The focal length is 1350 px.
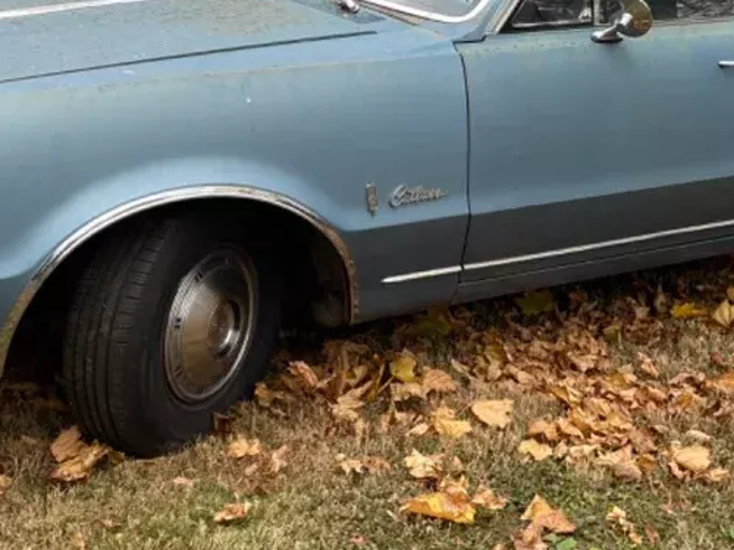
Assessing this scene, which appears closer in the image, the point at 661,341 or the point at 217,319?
the point at 217,319

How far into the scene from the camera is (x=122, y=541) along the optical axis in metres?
3.29

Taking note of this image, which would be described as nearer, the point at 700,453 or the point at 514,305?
the point at 700,453

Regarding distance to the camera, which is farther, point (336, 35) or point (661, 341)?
point (661, 341)

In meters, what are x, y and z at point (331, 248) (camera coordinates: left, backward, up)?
(0.09, -3.69, 0.07)

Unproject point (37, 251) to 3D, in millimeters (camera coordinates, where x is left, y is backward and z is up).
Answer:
(762, -3233, 58)

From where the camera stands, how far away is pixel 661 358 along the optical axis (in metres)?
4.35

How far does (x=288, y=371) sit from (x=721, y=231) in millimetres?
1487

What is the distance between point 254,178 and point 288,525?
2.84ft

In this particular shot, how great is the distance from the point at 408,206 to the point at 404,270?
0.20 m

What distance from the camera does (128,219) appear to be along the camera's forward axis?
134 inches

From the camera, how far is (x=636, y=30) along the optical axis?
3.87 metres

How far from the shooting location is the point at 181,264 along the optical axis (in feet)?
11.5

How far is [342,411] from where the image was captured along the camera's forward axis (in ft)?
12.9

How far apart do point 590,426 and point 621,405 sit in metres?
0.22

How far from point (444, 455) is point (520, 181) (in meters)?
0.81

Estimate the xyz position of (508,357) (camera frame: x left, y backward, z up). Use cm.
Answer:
(-46, -436, -26)

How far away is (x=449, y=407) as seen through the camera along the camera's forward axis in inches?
158

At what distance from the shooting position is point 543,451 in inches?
146

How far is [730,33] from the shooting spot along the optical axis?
421 centimetres

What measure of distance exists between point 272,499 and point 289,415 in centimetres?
48
